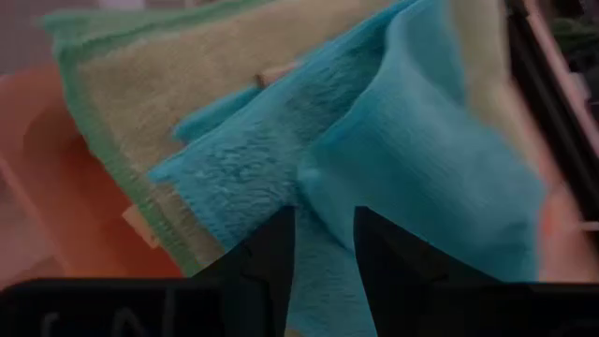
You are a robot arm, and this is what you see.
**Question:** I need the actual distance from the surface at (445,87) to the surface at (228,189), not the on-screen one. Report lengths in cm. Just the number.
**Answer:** 12.5

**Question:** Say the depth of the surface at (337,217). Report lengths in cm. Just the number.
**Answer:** 11.4

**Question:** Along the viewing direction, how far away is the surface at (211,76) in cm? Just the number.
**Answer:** 10.2

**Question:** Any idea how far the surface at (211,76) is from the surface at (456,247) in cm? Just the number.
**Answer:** 12.2

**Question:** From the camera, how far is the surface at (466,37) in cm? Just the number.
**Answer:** 15.8

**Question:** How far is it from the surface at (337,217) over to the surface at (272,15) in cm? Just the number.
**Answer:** 8.0

